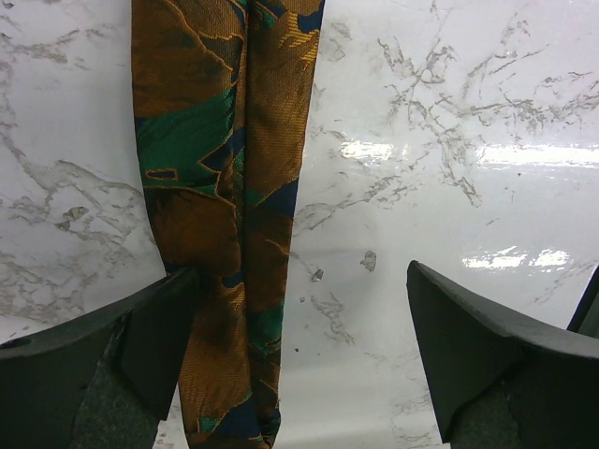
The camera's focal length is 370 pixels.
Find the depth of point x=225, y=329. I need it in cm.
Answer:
14.7 cm
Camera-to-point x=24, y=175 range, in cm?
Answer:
12.4 cm
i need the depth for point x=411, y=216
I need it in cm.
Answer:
16.4 cm
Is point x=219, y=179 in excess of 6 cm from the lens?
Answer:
Yes
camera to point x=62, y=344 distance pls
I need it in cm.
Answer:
7.1 cm
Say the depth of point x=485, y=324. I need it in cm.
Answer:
8.6 cm
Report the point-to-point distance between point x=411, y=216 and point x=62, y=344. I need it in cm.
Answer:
13.5 cm
